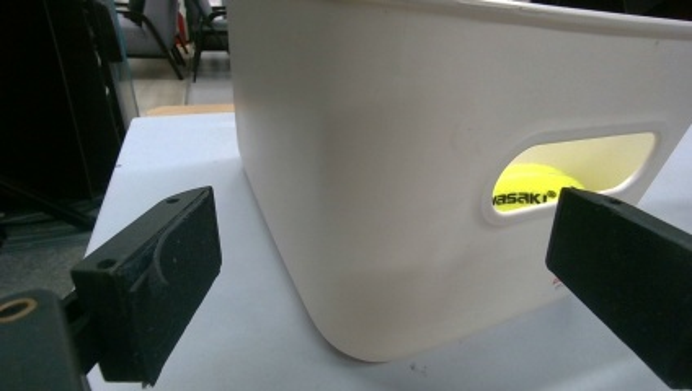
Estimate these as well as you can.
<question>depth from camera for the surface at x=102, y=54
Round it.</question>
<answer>108 cm</answer>
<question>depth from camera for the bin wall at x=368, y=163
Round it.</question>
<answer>11 cm</answer>
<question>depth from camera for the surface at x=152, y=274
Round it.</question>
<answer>7 cm</answer>
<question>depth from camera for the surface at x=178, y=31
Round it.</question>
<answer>237 cm</answer>
